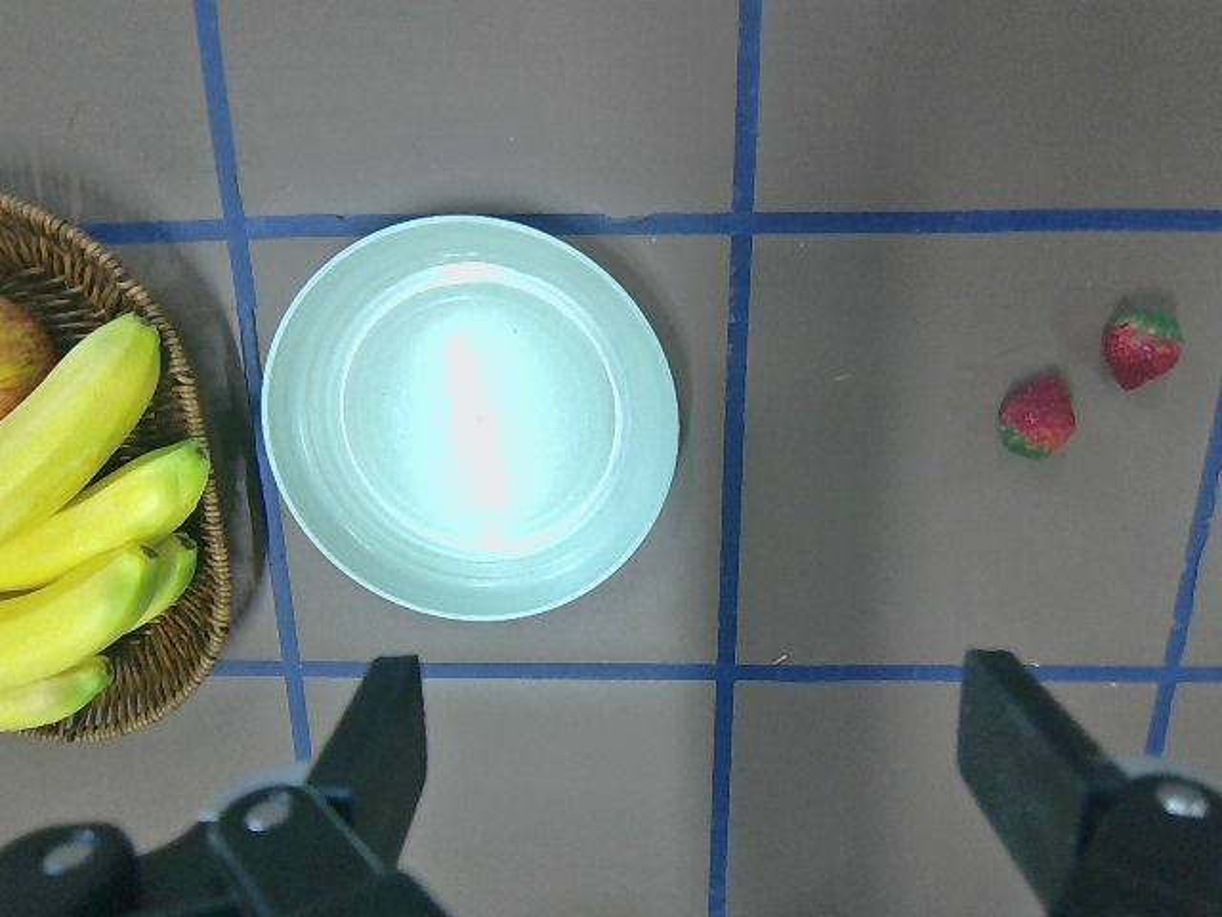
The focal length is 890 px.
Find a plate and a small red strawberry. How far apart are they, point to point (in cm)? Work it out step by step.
Plate: pixel (472, 405), depth ≈ 43.5 cm
Small red strawberry: pixel (1142, 342), depth ≈ 40.3 cm
Gap in the image plane ≈ 30.9 cm
Depth gap = 43.5 − 40.3 = 3.2 cm
Distance = √(gap in the image plane² + depth gap²) = √(30.9² + 3.2²) = 31.1 cm
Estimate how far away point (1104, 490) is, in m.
0.448
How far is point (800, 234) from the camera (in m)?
0.414
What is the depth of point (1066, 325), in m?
0.424
